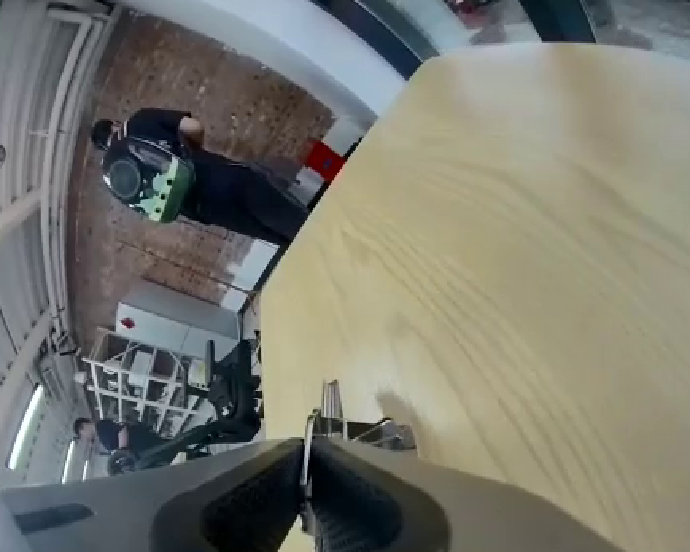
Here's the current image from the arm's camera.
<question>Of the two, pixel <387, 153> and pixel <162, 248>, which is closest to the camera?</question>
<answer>pixel <387, 153></answer>
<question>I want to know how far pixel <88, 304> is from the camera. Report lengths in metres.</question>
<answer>2.21</answer>
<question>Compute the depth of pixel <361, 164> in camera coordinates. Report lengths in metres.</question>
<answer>0.40</answer>
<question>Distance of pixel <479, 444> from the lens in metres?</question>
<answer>0.12</answer>
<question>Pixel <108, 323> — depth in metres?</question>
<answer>2.47</answer>
